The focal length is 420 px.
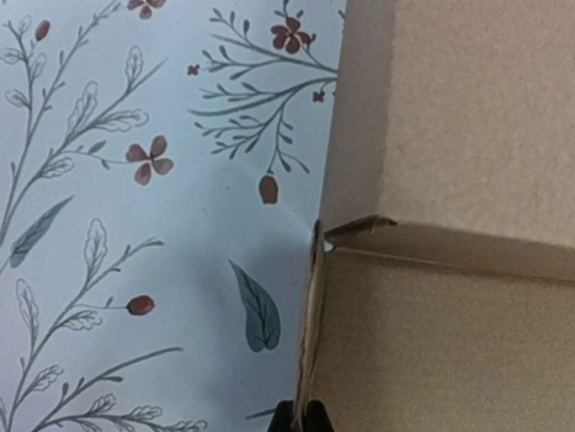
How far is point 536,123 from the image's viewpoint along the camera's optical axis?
7.0 centimetres

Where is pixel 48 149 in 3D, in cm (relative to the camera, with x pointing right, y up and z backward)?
(-7.4, 2.0, -11.5)

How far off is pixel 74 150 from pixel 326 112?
78 mm

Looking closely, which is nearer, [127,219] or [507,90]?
[507,90]

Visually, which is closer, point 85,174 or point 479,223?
point 479,223

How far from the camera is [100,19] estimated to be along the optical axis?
0.395ft

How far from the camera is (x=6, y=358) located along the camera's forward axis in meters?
0.108

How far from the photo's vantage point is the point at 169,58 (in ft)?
0.396

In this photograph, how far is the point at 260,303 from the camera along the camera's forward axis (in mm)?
116

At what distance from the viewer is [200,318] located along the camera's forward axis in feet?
0.374

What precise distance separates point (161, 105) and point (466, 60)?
0.284ft

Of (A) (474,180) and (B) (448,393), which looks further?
(B) (448,393)

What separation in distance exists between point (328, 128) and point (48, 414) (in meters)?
0.124

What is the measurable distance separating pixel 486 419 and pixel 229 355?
0.271ft

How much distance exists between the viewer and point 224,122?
120 millimetres

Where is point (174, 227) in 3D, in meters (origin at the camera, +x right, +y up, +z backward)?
(-0.032, -0.003, -0.116)

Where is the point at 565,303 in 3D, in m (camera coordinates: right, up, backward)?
(0.090, -0.029, -0.114)

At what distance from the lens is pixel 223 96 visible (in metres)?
0.121

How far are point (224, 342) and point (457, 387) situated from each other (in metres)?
0.070

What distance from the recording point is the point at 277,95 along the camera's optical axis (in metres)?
0.122

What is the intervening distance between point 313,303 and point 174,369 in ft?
0.146
